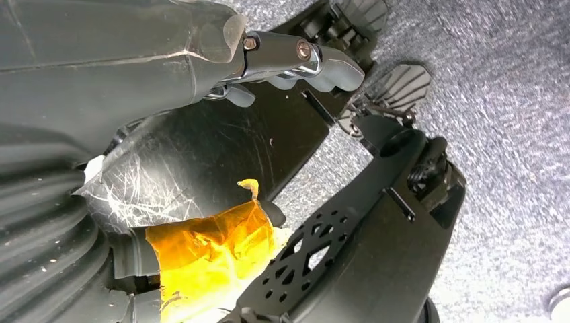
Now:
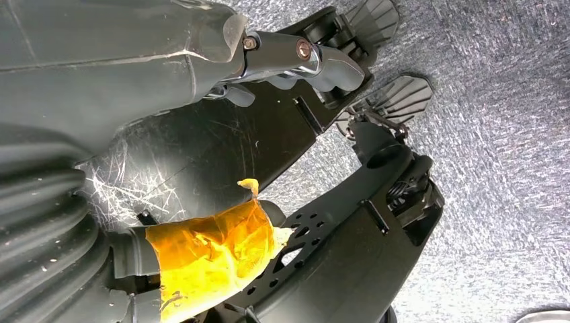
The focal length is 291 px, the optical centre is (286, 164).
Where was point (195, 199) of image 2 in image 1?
[215, 206]
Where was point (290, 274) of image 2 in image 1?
[321, 274]
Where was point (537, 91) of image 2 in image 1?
[537, 61]
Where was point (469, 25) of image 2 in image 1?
[459, 6]
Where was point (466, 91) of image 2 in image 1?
[464, 71]
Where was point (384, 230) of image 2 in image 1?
[410, 217]
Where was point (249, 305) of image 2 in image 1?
[284, 313]
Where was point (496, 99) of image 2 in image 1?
[496, 75]
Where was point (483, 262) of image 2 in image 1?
[507, 242]
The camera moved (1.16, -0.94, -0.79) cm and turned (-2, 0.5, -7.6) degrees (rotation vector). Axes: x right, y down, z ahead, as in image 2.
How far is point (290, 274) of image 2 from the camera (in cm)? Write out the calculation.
Same point in image 1: (321, 274)
Lens distortion: small
Corrected for the turn = (321, 274) rotated by (2, -0.5, 7.6) degrees = (304, 266)
Disparity in x = 304 − 290 = 14 px
Pixels from centre = 304 − 286 = 18 px
Depth = (focal length × move right − pixels from centre × move ahead) / disparity = (291 × 1.16 − 18 × (-0.79)) / 14 = (337.56 − (-14.22)) / 14 = 351.78 / 14 = 25.1 cm
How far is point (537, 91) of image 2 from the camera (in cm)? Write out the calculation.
Same point in image 1: (537, 61)
Lens distortion: small
Corrected for the turn = (537, 61) rotated by (2, -0.5, 7.6) degrees = (547, 85)
Disparity in x = 547 − 537 = 10 px
Pixels from centre = 547 − 286 = 261 px
Depth = (focal length × move right − pixels from centre × move ahead) / disparity = (291 × 1.16 − 261 × (-0.79)) / 10 = (337.56 − (-206.19)) / 10 = 543.75 / 10 = 54.4 cm
